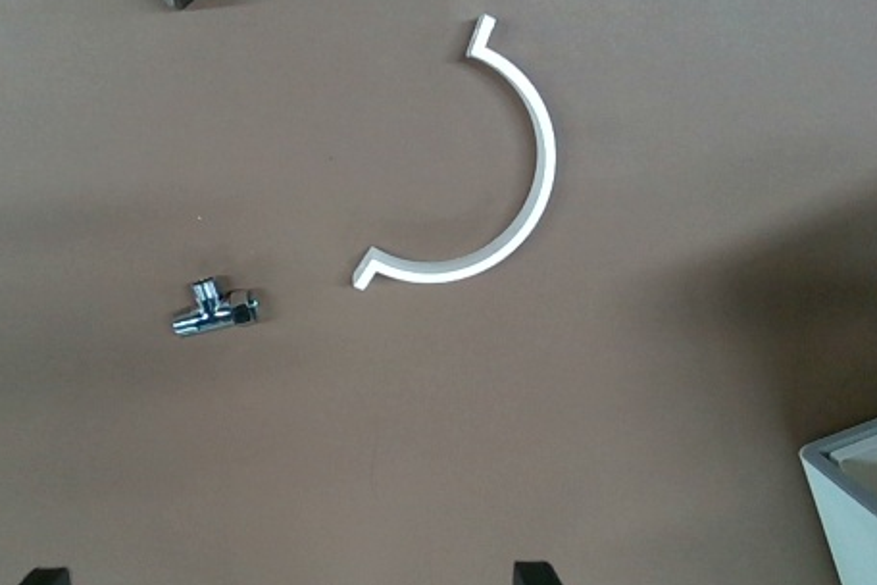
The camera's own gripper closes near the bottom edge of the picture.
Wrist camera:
Query: What left-right shift would put the TCP in line with the white curved strip, in centimeters? Use a full sentence.
Result: The sideways correction needed to align the end effector with the white curved strip is 3.4 cm right.
Query: In the eye-in-hand camera, how far vertically is the white curved strip from the gripper's approach line, in centimeters? Use a full sentence.
Result: In end-effector coordinates, the vertical delta from the gripper's pointing axis to the white curved strip is 5.7 cm up.
Query: By how much should the gripper move forward to bring its tips level with the white curved strip, in centimeters? Use a full sentence.
Result: In the pointing direction, the distance still to close between the jaws and the white curved strip is 35.1 cm.
